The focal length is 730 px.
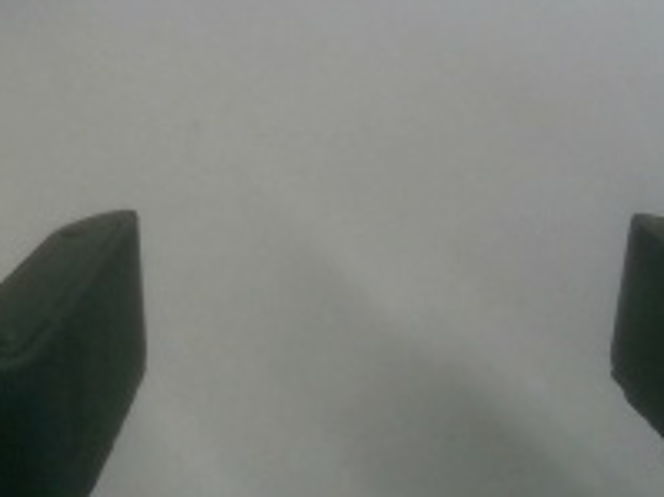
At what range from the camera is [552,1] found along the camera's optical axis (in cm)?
18.4

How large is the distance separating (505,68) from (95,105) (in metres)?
0.10

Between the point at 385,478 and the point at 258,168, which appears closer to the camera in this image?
the point at 385,478

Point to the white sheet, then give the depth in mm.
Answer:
(358,25), 186 mm

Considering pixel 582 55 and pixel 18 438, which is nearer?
pixel 18 438

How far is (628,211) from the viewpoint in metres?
0.15

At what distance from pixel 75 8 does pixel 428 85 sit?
0.10 metres

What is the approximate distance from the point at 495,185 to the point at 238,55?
2.92 inches

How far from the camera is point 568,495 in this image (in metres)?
0.13

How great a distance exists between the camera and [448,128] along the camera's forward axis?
6.63 inches

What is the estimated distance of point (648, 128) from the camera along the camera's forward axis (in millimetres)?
164

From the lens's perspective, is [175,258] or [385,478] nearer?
[385,478]

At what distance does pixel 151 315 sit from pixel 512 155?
0.09 m

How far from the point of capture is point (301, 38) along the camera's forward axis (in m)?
0.19

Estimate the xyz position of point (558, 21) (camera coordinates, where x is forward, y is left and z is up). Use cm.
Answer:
(18.1, -5.7, 5.7)

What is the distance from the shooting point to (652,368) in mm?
92

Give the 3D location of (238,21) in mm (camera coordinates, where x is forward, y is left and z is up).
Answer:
(190, 25, 61)

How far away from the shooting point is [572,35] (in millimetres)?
178
